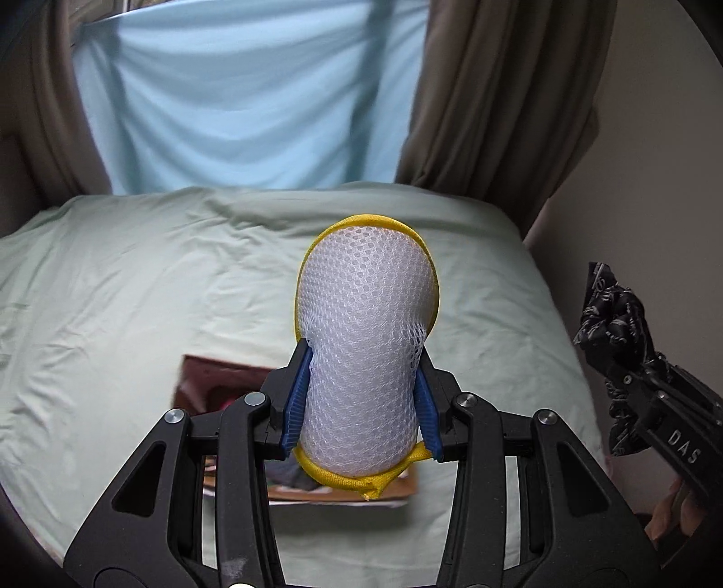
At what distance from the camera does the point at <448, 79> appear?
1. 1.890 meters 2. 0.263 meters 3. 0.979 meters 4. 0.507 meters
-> 4
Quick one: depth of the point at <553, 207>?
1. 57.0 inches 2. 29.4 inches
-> 2
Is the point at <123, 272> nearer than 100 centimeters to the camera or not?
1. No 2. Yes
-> 2
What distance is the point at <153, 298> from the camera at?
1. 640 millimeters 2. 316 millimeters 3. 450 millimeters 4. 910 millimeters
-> 3
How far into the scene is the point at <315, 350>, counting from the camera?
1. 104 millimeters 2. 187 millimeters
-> 1
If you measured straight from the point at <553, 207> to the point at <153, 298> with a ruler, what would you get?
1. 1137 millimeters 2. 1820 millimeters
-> 1
